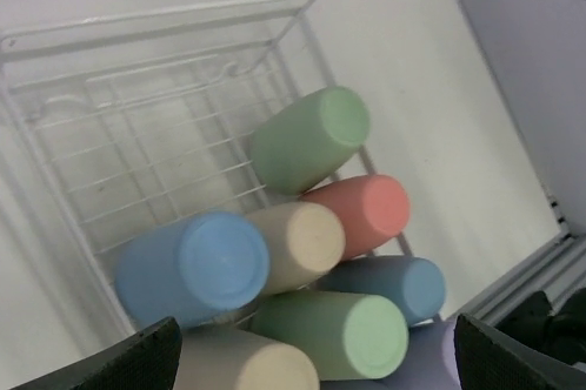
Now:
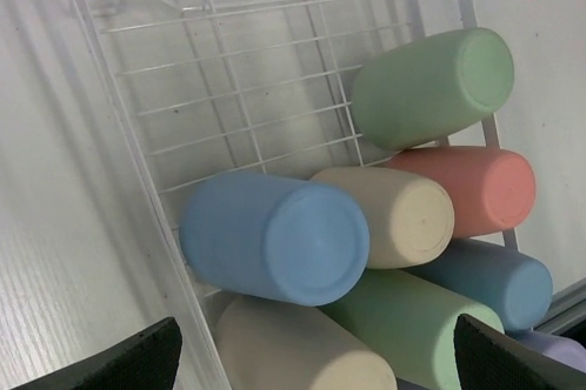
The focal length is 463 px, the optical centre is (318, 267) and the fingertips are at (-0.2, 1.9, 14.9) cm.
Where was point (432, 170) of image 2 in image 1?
[324, 201]
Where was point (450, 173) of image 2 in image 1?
[337, 199]
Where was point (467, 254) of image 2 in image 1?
[371, 266]
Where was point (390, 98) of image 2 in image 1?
[278, 149]
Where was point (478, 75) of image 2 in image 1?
[339, 120]
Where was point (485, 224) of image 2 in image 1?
[372, 234]
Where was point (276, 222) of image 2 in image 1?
[185, 247]
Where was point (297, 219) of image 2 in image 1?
[202, 242]
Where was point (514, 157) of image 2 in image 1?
[385, 178]
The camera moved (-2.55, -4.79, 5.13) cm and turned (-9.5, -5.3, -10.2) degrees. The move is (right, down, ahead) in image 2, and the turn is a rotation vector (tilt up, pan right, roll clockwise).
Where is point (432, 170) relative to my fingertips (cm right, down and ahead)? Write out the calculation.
Same point in image 1: (324, 201)
Lens distortion: small
With the camera's turn undone = (324, 201) rotated by (9.5, 5.3, 10.2) degrees = (387, 126)
Disparity in x = 387 − 432 = -45 px
Pixels from centre = 387 − 318 = 69 px
Depth = (focal length × move right − pixels from centre × move ahead) / disparity = (463 × (-2.55) − 69 × 5.13) / (-45) = (-1180.65 − 353.97) / (-45) = -1534.62 / (-45) = 34.1 cm
Right of the camera = (x − centre x) × depth / focal length = (432 − 318) × 34.1 / 463 = 8.4 cm
Down from the camera = (y − centre y) × depth / focal length = (170 − 267) × 34.1 / 463 = -7.1 cm
From the fingertips = (right, down, depth) − fingertips = (8.4, -7.1, 34.1) − (-0.2, 1.9, 14.9) = (8.6, -9.0, 19.2) cm
Between the fingers? no
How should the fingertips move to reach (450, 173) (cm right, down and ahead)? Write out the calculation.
Same point in image 1: (337, 199)
Lens distortion: small
With the camera's turn undone = (337, 199) rotated by (9.5, 5.3, 10.2) degrees = (401, 126)
Disparity in x = 401 − 450 = -49 px
Pixels from centre = 401 − 318 = 83 px
Depth = (focal length × move right − pixels from centre × move ahead) / disparity = (463 × (-2.55) − 83 × 5.13) / (-49) = (-1180.65 − 425.79) / (-49) = -1606.44 / (-49) = 32.8 cm
Right of the camera = (x − centre x) × depth / focal length = (450 − 318) × 32.8 / 463 = 9.4 cm
Down from the camera = (y − centre y) × depth / focal length = (173 − 267) × 32.8 / 463 = -6.7 cm
From the fingertips = (right, down, depth) − fingertips = (9.4, -6.7, 32.8) − (-0.2, 1.9, 14.9) = (9.6, -8.6, 17.9) cm
Between the fingers? no
